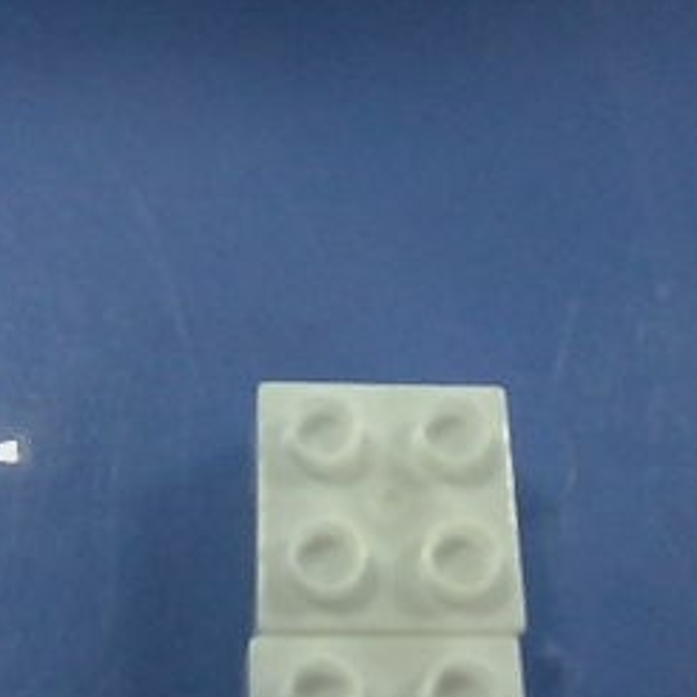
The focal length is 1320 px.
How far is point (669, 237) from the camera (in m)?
0.206
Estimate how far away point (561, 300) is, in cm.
19.9
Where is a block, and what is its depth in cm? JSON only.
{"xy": [388, 522], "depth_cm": 15.9}
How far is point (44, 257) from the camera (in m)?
0.195
